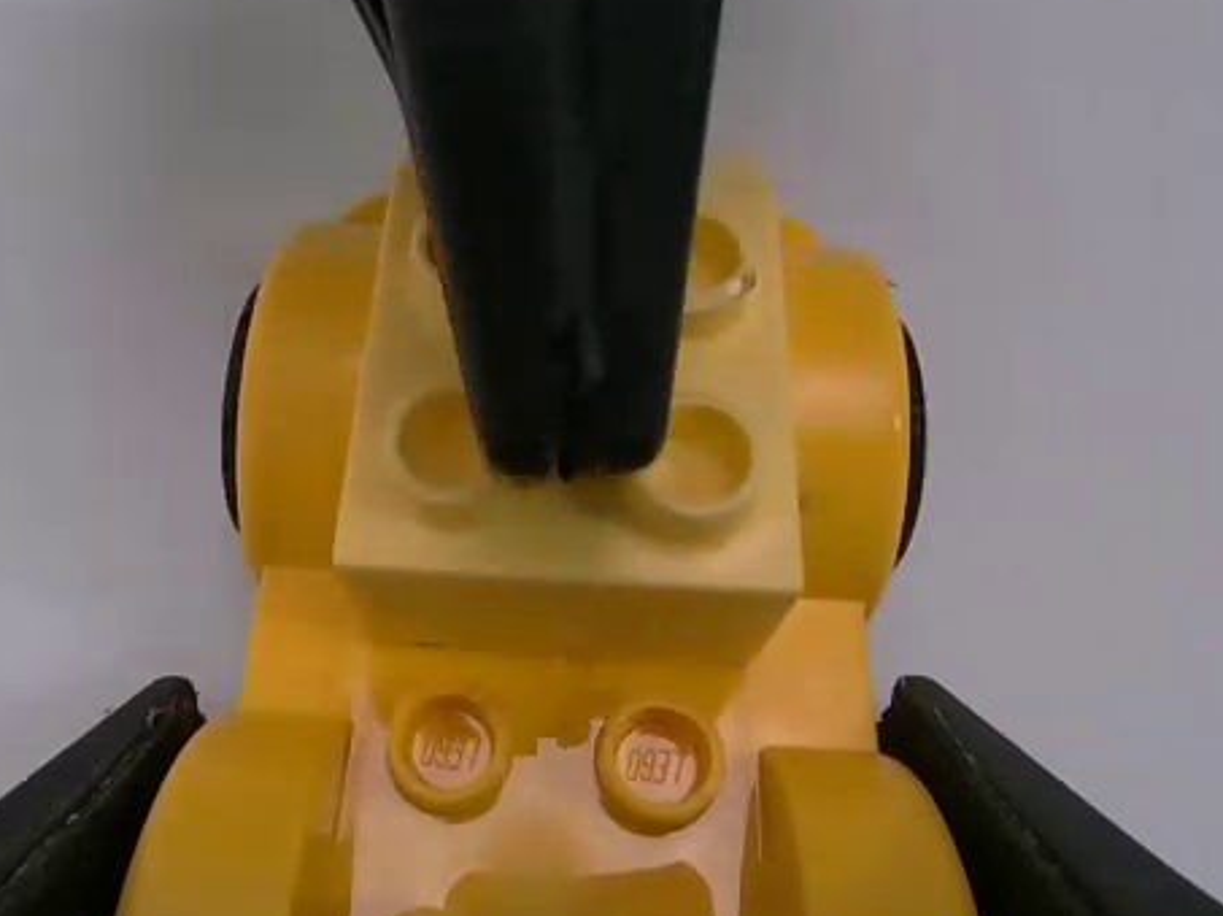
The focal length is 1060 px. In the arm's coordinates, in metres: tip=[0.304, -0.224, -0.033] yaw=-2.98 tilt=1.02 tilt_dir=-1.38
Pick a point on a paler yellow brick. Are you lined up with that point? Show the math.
Paler yellow brick: at (571, 571)
Spot straight below the gripper: (530, 741)
Error right in the image: about 0.005 m
Error up in the image: about 0.005 m
Image right, in the arm's axes = (cos(yaw), sin(yaw)) = (cos(-2.98), sin(-2.98)) = (-0.987, -0.161)
Image up, in the arm's axes = (-sin(yaw), cos(yaw)) = (0.161, -0.987)
Move = error right * image right + error up * image up = 0.005 * (-0.987, -0.161) + 0.005 * (0.161, -0.987) = (-0.004, -0.006) m
Goal = tip + move = (0.304, -0.224) + (-0.004, -0.006) = (0.300, -0.230) m
Distance to move = sqrt((-0.004)^2 + (-0.006)^2) = 0.007 m
Lined up (within 0.02 m)? 0.007 < 0.02, so yes
